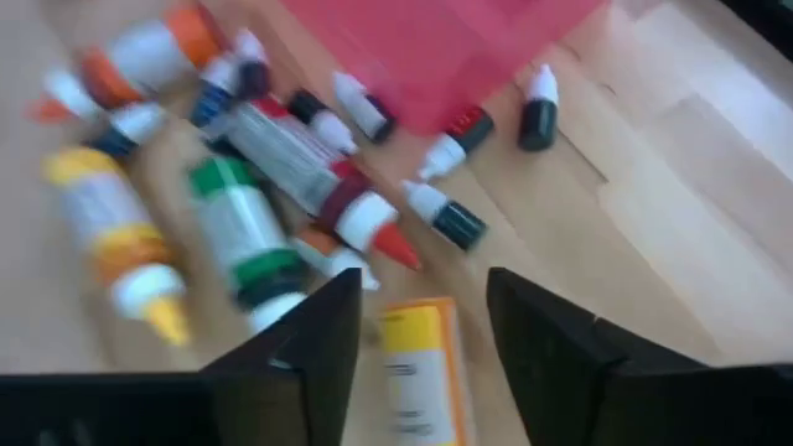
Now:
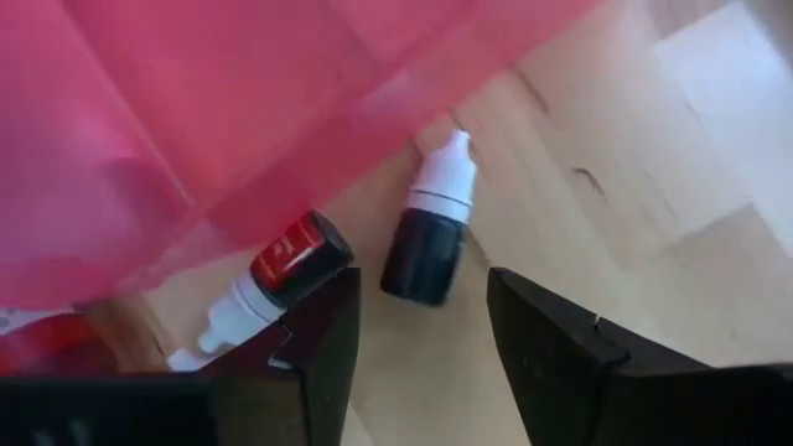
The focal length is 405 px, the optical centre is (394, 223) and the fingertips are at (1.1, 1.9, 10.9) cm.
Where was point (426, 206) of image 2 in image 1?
[535, 99]
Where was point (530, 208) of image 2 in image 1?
[580, 105]
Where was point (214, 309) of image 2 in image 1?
[431, 153]
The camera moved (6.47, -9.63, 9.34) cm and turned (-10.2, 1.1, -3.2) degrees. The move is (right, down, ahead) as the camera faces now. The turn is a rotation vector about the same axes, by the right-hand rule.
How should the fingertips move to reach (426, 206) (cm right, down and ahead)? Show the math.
Same point in image 1: (535, 99)
Lens distortion: small
With the camera's turn undone = (535, 99) rotated by (10.2, -1.1, 3.2) degrees = (545, 25)
Disparity in y = 25 - 206 = -181 px
Pixels from centre = 25 - 223 = -198 px
Depth = (focal length · move down - pixels from centre · move ahead) / disparity = (405 · (-9.63) - (-198) · 9.34) / (-181) = (-3900.15 - (-1849.32)) / (-181) = -2050.83 / (-181) = 11.3 cm
Right of the camera = (x - centre x) · depth / focal length = (426 - 394) · 11.3 / 405 = 0.9 cm
Down from the camera = (y - centre y) · depth / focal length = (206 - 223) · 11.3 / 405 = -0.5 cm
From the fingertips = (right, down, depth) - fingertips = (0.9, -0.5, 11.3) - (1.1, 1.9, 10.9) = (-0.2, -2.4, 0.4) cm
If I closed now, would that point be between the fingertips? no
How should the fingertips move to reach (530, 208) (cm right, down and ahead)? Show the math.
Same point in image 1: (580, 105)
Lens distortion: small
With the camera's turn undone = (580, 105) rotated by (10.2, -1.1, 3.2) degrees = (592, 35)
Disparity in y = 35 - 208 = -173 px
Pixels from centre = 35 - 223 = -188 px
Depth = (focal length · move down - pixels from centre · move ahead) / disparity = (405 · (-9.63) - (-188) · 9.34) / (-173) = (-3900.15 - (-1755.92)) / (-173) = -2144.23 / (-173) = 12.4 cm
Right of the camera = (x - centre x) · depth / focal length = (530 - 394) · 12.4 / 405 = 4.2 cm
Down from the camera = (y - centre y) · depth / focal length = (208 - 223) · 12.4 / 405 = -0.5 cm
From the fingertips = (right, down, depth) - fingertips = (4.2, -0.5, 12.4) - (1.1, 1.9, 10.9) = (3.1, -2.4, 1.5) cm
If I closed now, would that point be between the fingertips? no
